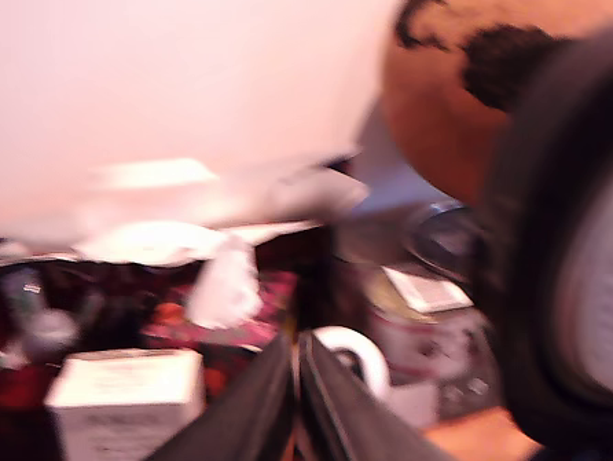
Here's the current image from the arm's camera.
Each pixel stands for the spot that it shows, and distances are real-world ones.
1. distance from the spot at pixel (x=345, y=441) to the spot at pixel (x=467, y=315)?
About 542 millimeters
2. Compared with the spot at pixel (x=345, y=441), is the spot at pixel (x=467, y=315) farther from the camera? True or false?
True
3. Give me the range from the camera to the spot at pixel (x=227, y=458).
About 83 millimeters
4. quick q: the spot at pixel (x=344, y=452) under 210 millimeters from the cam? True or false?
True
